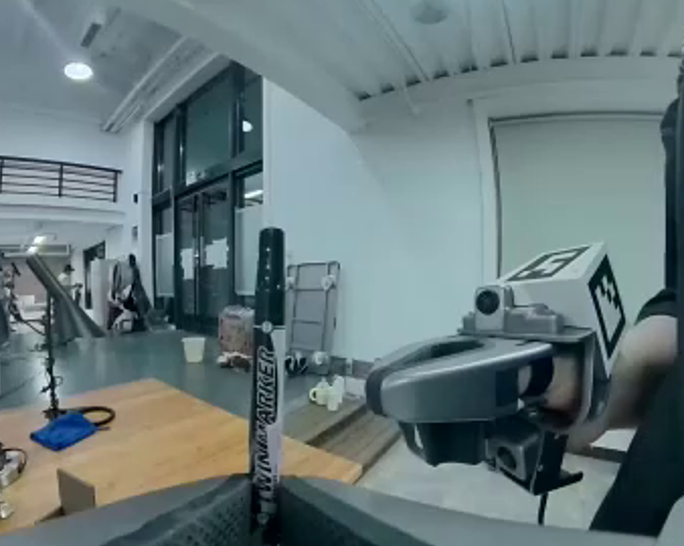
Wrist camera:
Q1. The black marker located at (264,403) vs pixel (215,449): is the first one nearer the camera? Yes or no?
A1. Yes.

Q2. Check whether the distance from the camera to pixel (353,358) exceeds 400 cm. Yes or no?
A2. No.

